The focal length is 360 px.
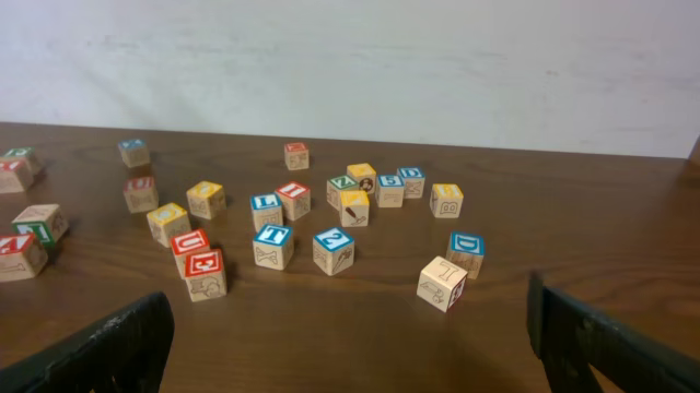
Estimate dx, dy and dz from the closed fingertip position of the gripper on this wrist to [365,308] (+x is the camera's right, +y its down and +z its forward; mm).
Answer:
(17, 63, 212)

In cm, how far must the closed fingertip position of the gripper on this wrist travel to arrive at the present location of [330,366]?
18.9

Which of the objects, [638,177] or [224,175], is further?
[638,177]

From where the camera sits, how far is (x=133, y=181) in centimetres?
41.6

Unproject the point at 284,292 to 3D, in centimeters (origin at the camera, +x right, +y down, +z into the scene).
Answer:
(-5.6, 8.7, 31.9)

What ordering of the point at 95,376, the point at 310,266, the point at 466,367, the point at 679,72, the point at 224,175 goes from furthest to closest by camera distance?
the point at 679,72
the point at 224,175
the point at 310,266
the point at 466,367
the point at 95,376

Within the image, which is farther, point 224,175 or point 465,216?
point 224,175

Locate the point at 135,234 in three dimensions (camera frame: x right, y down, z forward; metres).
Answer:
(-0.228, 0.042, 0.379)

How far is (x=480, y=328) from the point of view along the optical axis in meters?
0.293

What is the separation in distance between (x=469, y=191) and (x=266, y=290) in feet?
0.998

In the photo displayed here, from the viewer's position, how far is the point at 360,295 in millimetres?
318

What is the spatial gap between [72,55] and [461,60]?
2.039ft

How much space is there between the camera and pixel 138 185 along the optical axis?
0.409m

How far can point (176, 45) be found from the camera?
0.554 metres

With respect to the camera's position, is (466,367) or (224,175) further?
(224,175)

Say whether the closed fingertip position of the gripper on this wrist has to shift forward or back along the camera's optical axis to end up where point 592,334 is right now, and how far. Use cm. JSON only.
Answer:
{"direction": "back", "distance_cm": 2.1}

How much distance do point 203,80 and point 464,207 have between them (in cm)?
45.3

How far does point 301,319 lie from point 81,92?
589 millimetres

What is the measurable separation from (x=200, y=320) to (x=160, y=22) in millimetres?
474

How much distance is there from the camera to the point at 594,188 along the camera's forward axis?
1.658 ft

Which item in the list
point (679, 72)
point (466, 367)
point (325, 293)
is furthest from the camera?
point (679, 72)

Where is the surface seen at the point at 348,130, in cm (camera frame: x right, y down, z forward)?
(0.3, -11.1, 61.2)

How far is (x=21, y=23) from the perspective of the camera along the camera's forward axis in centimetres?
55.0

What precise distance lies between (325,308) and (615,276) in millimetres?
290

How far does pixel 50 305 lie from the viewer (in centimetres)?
29.8

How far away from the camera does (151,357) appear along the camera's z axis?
0.274ft

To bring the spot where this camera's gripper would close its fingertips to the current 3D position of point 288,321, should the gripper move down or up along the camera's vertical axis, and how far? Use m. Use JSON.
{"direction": "down", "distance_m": 0.070}
